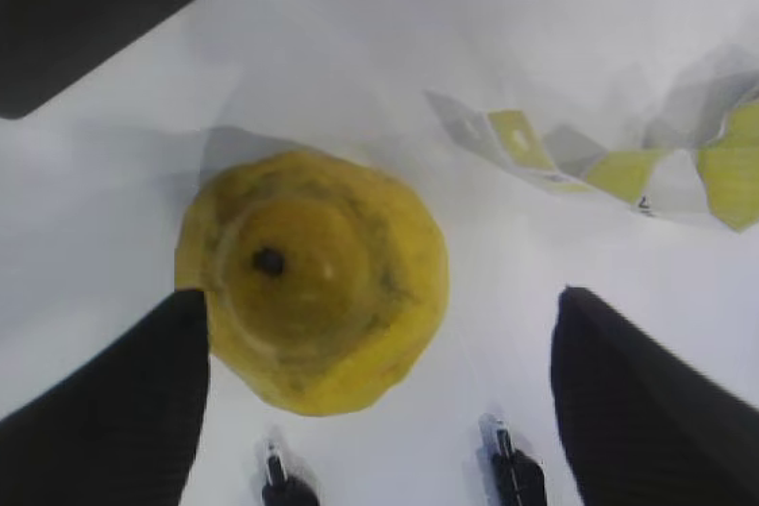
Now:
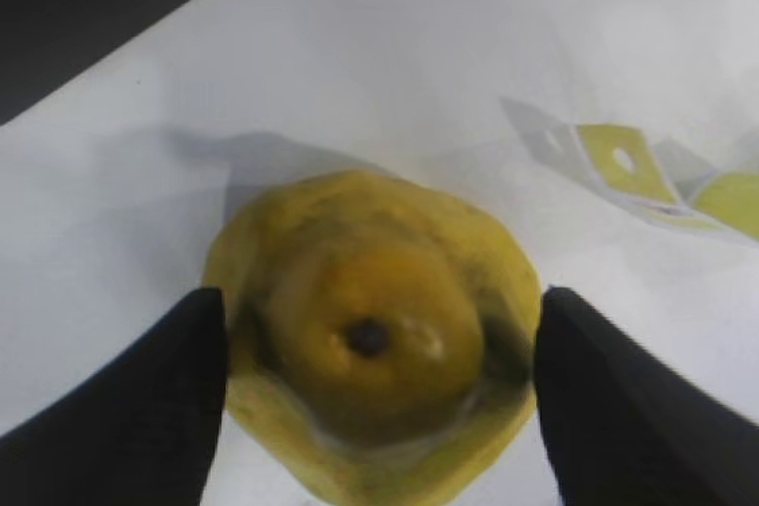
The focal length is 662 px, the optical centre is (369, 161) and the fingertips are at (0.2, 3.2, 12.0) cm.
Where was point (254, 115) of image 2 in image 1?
[221, 110]
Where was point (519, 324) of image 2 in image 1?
[413, 265]
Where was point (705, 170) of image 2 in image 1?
[596, 150]
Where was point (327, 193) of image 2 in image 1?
[270, 168]
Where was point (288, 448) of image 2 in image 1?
[238, 359]
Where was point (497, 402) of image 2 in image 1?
[390, 321]
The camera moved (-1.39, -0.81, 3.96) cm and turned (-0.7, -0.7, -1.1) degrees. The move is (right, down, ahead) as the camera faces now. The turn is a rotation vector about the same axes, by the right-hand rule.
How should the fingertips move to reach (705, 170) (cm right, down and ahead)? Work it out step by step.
Match in image 1: (596, 150)
Lens distortion: small
With the camera's turn undone = (596, 150) rotated by (0.7, 0.7, 1.1) degrees = (605, 146)
Shift in x = 605 − 705 = -100 px
Pixels from centre = 605 − 369 = 236 px
Depth = (focal length × move right − pixels from centre × move ahead) ÷ shift = (662 × (-1.39) − 236 × 3.96) ÷ (-100) = (-920.18 − 934.56) ÷ (-100) = -1854.74 ÷ (-100) = 18.5 cm
Right of the camera = (x − centre x) × depth ÷ focal length = (705 − 369) × 18.5 ÷ 662 = 9.4 cm
Down from the camera = (y − centre y) × depth ÷ focal length = (170 − 161) × 18.5 ÷ 662 = 0.3 cm
From the fingertips = (right, down, depth) − fingertips = (9.4, 0.3, 18.5) − (0.2, 3.2, 12.0) = (9.2, -2.9, 6.5) cm
Would closing now pinch that exact spot? no
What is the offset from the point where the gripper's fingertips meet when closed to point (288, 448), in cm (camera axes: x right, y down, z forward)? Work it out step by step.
Match in image 1: (238, 359)
Lens distortion: small
With the camera's turn undone = (238, 359) rotated by (0.7, 0.7, 1.1) degrees = (243, 347)
Shift in y = 347 − 448 = -101 px
Pixels from centre = 347 − 161 = 186 px
Depth = (focal length × move down − pixels from centre × move ahead) ÷ shift = (662 × (-0.81) − 186 × 3.96) ÷ (-101) = (-536.22 − 736.56) ÷ (-101) = -1272.78 ÷ (-101) = 12.6 cm
Right of the camera = (x − centre x) × depth ÷ focal length = (288 − 369) × 12.6 ÷ 662 = -1.5 cm
Down from the camera = (y − centre y) × depth ÷ focal length = (448 − 161) × 12.6 ÷ 662 = 5.5 cm
From the fingertips = (right, down, depth) − fingertips = (-1.5, 5.5, 12.6) − (0.2, 3.2, 12.0) = (-1.7, 2.3, 0.6) cm
Would closing now pinch that exact spot? no
